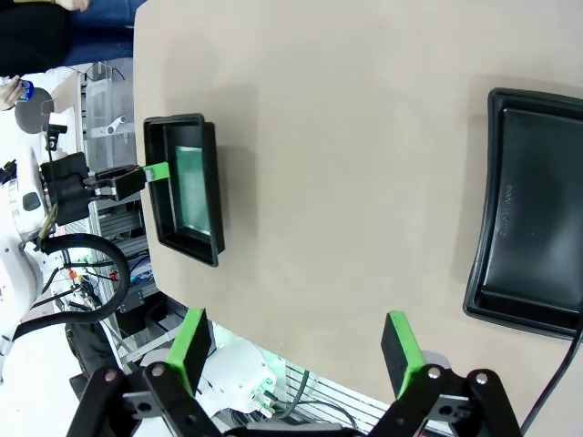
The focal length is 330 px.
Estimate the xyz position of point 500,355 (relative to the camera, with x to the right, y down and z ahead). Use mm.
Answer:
(213, 129, 265)

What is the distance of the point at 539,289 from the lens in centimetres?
22.9

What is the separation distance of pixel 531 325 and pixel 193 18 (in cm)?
55.6

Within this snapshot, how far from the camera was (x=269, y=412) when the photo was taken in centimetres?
68.0

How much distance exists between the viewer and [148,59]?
0.490 metres

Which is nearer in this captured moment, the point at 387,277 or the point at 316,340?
the point at 387,277

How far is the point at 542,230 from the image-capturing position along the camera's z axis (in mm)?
219

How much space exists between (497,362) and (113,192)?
1.553 ft

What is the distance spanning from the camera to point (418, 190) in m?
0.285

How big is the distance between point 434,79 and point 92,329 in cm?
180.2

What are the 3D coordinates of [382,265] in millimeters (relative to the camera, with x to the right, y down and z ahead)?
(95, 38, 328)

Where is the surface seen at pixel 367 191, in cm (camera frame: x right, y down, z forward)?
(7.7, -3.7, 31.8)

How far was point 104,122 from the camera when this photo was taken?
4.896 feet

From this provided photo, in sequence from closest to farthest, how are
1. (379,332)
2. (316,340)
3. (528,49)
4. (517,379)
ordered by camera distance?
1. (528,49)
2. (517,379)
3. (379,332)
4. (316,340)

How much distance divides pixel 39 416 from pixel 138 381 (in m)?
3.452

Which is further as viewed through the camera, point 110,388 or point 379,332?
point 379,332

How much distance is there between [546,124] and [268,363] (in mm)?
693

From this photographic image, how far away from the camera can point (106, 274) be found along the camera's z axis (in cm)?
145.2

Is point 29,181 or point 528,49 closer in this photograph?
point 528,49

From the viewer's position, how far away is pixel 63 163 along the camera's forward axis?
1.071 feet

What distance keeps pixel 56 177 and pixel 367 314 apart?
404mm

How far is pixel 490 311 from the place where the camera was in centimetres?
23.8

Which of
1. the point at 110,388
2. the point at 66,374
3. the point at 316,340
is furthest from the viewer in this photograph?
the point at 66,374
